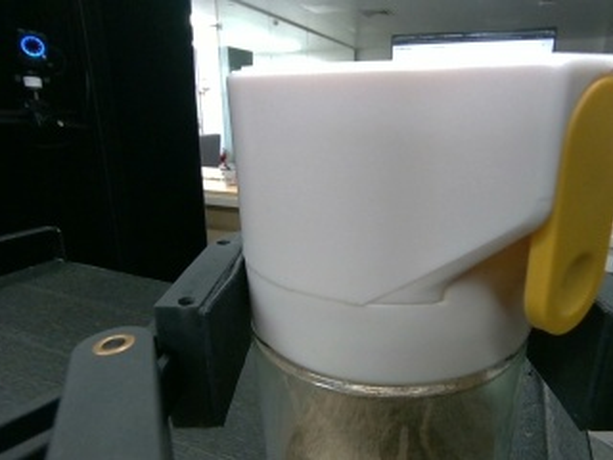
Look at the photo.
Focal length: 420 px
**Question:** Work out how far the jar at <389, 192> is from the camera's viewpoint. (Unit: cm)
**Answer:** Maybe 5.6 centimeters.

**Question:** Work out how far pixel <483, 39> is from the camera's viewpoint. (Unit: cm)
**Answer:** Maybe 329.8 centimeters.

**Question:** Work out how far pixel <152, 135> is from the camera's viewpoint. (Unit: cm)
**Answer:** Maybe 139.0 centimeters.

